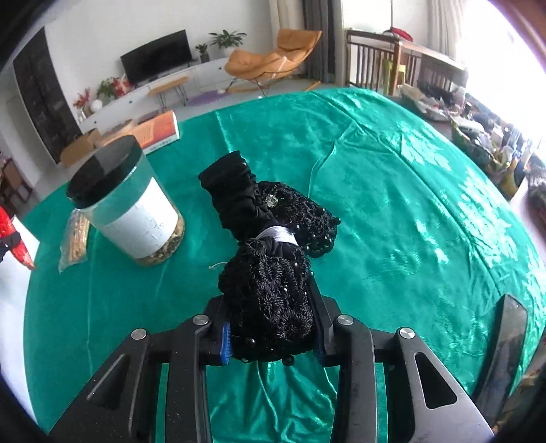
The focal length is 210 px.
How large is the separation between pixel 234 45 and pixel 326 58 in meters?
1.11

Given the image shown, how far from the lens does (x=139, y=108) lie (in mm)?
1985

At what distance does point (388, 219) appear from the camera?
20.6cm

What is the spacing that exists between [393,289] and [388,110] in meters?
0.42

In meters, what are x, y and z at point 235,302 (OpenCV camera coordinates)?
(-0.015, 0.034, 0.088)

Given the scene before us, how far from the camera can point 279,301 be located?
0.09 metres

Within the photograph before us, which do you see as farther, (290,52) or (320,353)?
(290,52)

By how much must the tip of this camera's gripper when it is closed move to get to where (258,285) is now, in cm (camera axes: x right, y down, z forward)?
(-0.6, -1.1, -4.2)

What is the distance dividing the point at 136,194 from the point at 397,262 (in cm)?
24.6

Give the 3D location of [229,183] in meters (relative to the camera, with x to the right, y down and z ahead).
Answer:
(-0.026, -0.026, 0.130)

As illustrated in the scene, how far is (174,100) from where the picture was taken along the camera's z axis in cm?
206.8

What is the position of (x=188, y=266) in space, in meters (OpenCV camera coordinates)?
(-0.082, 0.042, 0.200)

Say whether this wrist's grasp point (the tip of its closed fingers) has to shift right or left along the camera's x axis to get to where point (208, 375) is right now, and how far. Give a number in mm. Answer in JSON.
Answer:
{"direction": "left", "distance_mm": 52}

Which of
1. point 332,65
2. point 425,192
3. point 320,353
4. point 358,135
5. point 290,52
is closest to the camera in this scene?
point 320,353

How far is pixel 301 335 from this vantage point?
77mm

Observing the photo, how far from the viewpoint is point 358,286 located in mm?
170

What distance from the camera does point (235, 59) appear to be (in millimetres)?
1501

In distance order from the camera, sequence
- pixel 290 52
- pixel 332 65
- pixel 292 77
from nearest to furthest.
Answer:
pixel 290 52
pixel 332 65
pixel 292 77

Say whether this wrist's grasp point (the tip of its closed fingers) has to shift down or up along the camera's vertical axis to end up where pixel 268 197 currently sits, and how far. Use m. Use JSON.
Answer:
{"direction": "up", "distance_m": 0.055}

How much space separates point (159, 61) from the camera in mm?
1726

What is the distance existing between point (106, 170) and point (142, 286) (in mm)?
129

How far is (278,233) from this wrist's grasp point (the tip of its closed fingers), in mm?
36

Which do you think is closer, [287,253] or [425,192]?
[287,253]

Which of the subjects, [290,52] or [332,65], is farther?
[332,65]

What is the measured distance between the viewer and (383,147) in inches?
11.24

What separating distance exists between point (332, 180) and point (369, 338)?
8.48 inches

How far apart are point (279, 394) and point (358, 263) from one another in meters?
0.13
